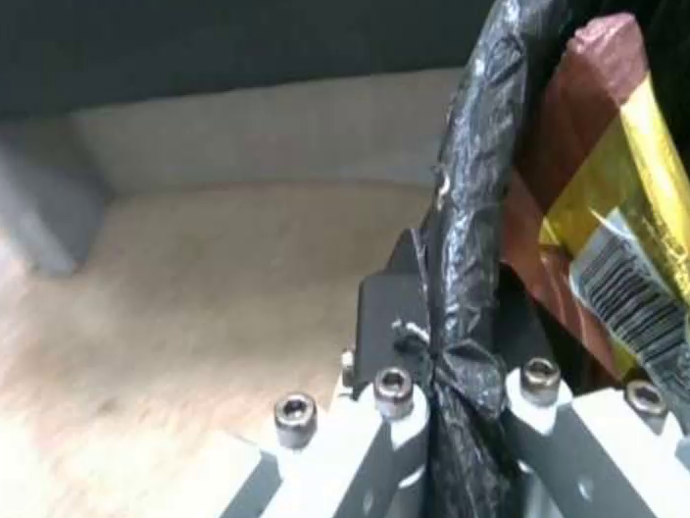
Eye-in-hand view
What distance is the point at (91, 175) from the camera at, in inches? 27 inches, roughly.
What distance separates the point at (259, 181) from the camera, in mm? That's 662 millimetres.
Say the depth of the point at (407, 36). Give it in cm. Maybe 41 centimetres.
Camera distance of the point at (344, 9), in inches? Its depth is about 16 inches.
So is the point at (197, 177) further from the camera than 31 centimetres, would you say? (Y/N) Y
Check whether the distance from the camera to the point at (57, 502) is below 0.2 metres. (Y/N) N
